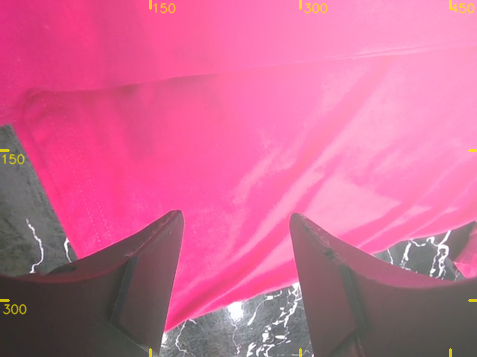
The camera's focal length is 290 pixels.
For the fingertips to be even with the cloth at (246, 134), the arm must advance 0.061 m.
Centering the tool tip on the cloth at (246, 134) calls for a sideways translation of 0.006 m to the right.
